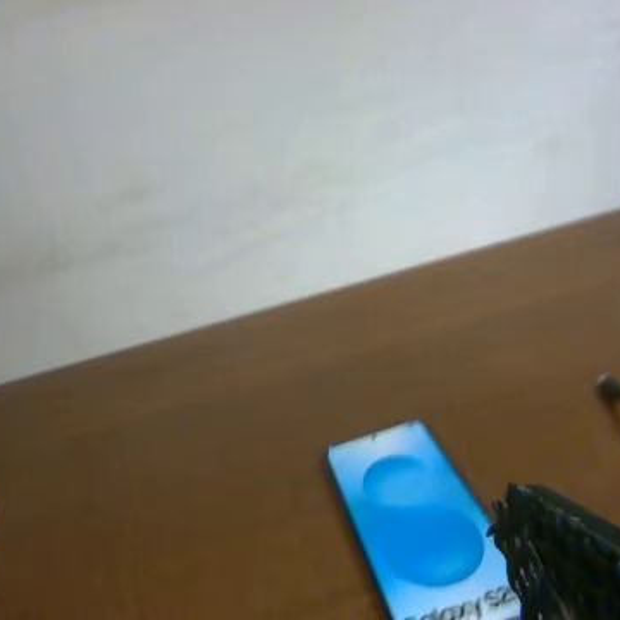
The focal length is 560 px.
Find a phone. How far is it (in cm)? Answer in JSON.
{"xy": [419, 517], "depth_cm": 33.7}
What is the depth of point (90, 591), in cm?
35.9
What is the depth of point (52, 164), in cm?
57.0
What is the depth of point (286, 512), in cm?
37.8
